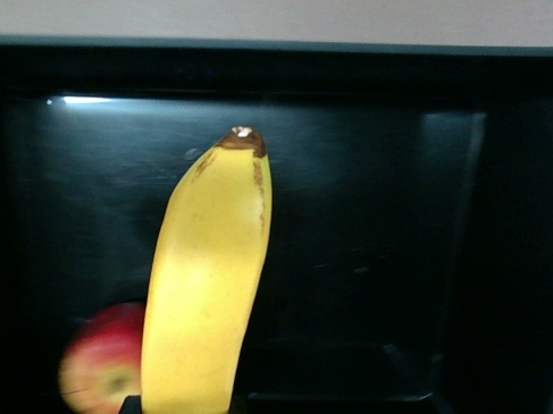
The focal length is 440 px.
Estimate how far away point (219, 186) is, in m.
0.13
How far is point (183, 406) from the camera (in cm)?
14.3
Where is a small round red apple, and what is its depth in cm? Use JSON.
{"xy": [100, 378], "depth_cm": 25.4}
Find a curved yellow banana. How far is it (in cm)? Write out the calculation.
Pixel: (202, 319)
Edge pixels: (146, 316), (244, 332)
Size in the image = √((244 - 146)² + (332 - 316)²) = 99 px
Actual size ≈ 3.1 cm
Distance from the camera = focal length · actual size / size in the image = 440 · 3.1 / 99 = 13.8 cm
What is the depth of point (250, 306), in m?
0.14
